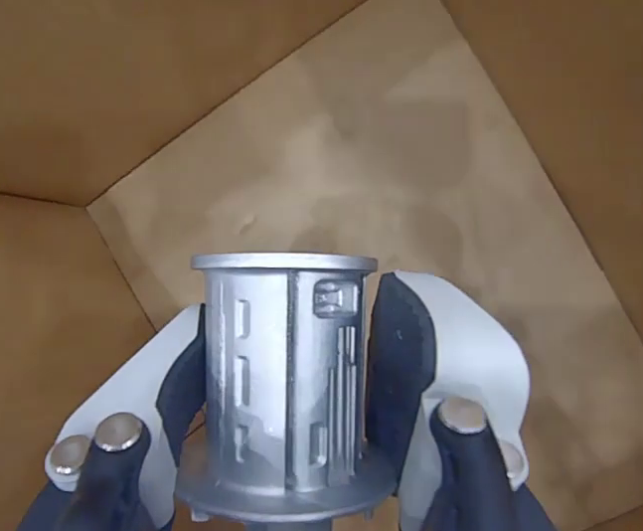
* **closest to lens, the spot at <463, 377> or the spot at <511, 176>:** the spot at <463, 377>
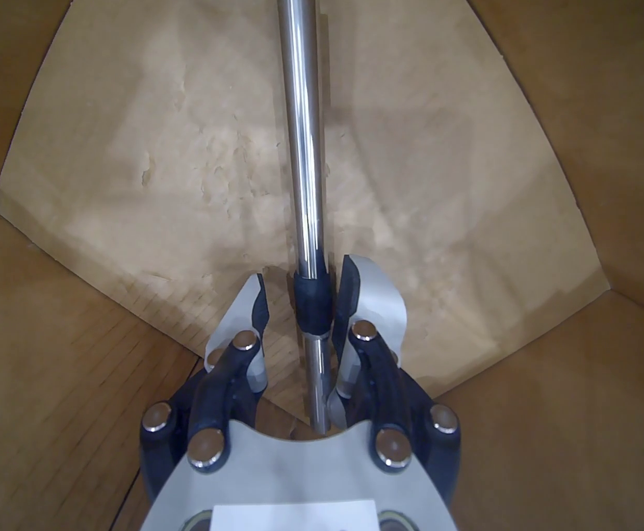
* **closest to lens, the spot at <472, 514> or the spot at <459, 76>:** the spot at <459, 76>
